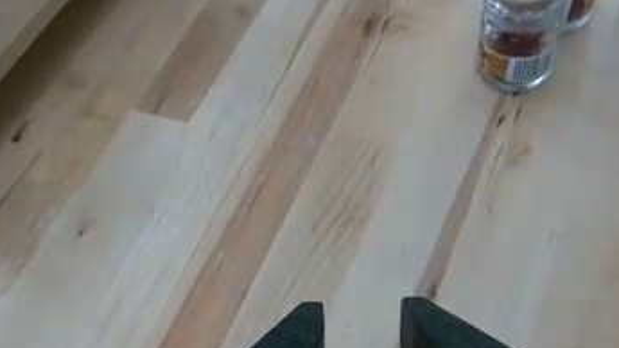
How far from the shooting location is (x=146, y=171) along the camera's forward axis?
0.35 meters

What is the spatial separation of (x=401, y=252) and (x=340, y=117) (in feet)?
0.31

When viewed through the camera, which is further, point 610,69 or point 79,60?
point 79,60

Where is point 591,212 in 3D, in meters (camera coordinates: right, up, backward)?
(0.136, -0.019, -0.281)

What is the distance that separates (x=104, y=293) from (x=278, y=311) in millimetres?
98

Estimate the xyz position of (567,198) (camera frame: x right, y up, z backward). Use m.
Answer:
(0.128, -0.012, -0.288)

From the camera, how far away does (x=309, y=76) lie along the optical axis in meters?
0.37

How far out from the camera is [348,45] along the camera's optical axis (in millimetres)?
376

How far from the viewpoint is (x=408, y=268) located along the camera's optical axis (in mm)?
282

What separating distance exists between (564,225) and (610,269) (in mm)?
30

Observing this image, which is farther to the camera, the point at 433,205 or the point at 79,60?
the point at 79,60

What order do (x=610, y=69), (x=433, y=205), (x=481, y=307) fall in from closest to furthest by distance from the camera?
1. (x=481, y=307)
2. (x=433, y=205)
3. (x=610, y=69)

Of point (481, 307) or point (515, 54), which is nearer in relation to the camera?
point (481, 307)

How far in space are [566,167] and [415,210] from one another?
3.12 inches

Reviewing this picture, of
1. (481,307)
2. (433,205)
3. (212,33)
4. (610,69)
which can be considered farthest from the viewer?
(212,33)

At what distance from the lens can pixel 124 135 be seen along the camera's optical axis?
36.9 centimetres

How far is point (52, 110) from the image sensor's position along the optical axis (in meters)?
0.39

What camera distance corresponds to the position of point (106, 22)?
1.431ft

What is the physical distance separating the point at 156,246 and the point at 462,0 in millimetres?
243

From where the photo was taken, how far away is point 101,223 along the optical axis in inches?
13.06

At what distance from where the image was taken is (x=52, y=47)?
1.415 feet

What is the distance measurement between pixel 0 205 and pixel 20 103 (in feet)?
0.28

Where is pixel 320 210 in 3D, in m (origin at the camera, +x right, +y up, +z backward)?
(0.006, -0.020, -0.310)
